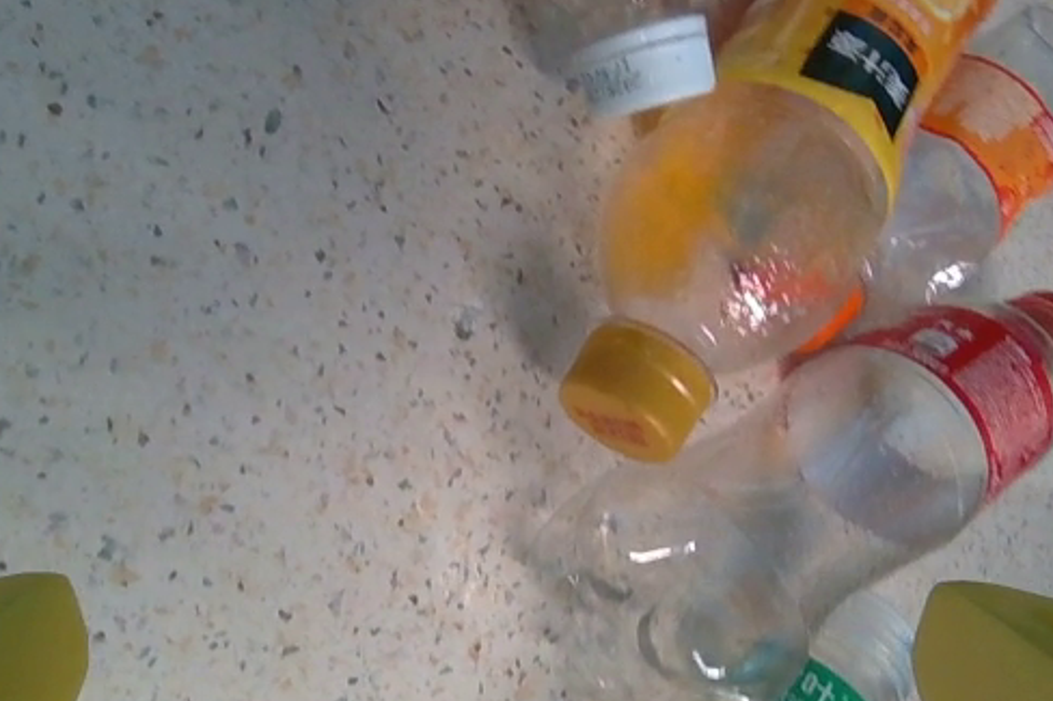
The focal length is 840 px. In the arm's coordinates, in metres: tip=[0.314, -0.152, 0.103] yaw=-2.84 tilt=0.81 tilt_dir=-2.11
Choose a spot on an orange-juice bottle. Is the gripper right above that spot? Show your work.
Orange-juice bottle: pixel (767, 162)
Where the gripper would land: (217, 499)
Gap right in the image ≈ 0.104 m
Gap up in the image ≈ 0.071 m
Image right, in the arm's axes = (cos(yaw), sin(yaw)) = (cos(-2.84), sin(-2.84)) = (-0.955, -0.297)
Image up, in the arm's axes = (-sin(yaw), cos(yaw)) = (0.297, -0.955)
Move = gap right × image right + gap up × image up = 0.104 × (-0.955, -0.297) + 0.071 × (0.297, -0.955) = (-0.078, -0.099) m
Goal = tip + move = (0.314, -0.152) + (-0.078, -0.099) = (0.236, -0.251) m
Length of the move = √((-0.078)² + (-0.099)²) = 0.126 m
Lined up (within 0.02 m)? 0.126 ≥ 0.02, so no
